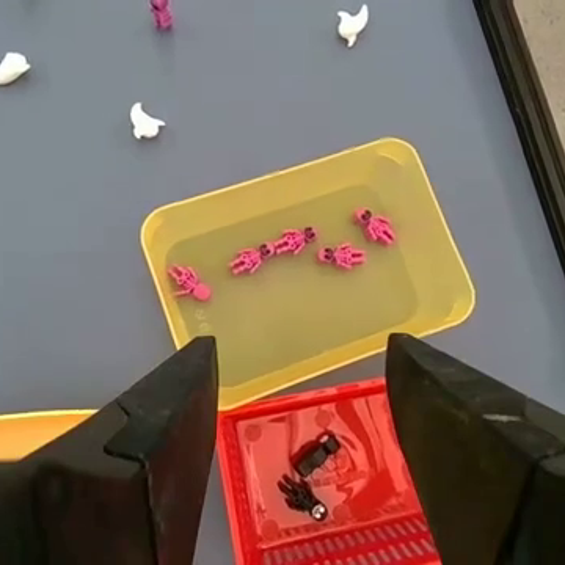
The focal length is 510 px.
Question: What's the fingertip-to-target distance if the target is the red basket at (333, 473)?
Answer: 27.3 centimetres.

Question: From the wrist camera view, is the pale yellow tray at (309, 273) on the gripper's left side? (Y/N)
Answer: N.

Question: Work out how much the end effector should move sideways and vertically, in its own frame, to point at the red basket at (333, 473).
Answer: 4.6 centimetres right; 19.3 centimetres down.

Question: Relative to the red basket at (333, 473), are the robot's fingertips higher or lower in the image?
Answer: Higher.

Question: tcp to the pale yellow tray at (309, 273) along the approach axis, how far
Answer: 25.7 centimetres.

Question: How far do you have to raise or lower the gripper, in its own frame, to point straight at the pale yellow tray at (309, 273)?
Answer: 7.1 centimetres down.

